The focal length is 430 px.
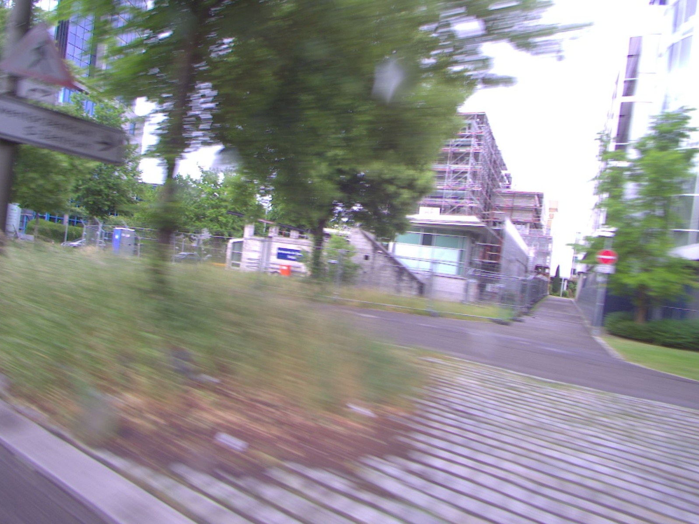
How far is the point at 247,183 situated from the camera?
17.5 meters

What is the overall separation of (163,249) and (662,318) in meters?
23.2

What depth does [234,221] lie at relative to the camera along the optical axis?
44.3m

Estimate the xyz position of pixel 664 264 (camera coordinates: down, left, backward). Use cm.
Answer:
(10, -1304, -1798)

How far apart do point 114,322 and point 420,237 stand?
2660cm

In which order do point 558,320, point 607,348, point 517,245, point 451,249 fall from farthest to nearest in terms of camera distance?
point 517,245 → point 451,249 → point 558,320 → point 607,348

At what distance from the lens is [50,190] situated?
11687 mm

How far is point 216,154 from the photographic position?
657 cm

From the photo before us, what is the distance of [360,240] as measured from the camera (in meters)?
28.5

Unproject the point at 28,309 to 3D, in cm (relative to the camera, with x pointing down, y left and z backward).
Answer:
(40, 281, -372)

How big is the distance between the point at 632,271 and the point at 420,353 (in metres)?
15.0

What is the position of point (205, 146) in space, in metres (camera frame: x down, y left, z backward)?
(-1.68, 2.17, -6.50)

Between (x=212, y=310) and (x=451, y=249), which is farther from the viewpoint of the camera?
(x=451, y=249)

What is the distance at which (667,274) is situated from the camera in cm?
1629

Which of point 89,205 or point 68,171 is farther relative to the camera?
point 89,205

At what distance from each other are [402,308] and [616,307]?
14407 mm

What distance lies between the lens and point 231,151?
6648mm

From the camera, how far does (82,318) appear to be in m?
4.44

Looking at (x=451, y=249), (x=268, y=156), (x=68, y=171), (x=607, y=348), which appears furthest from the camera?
(x=451, y=249)

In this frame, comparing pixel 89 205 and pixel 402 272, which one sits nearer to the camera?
pixel 402 272

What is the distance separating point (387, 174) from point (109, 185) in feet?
107

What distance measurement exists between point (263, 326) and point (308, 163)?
2.70 m

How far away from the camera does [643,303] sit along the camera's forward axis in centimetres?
1899
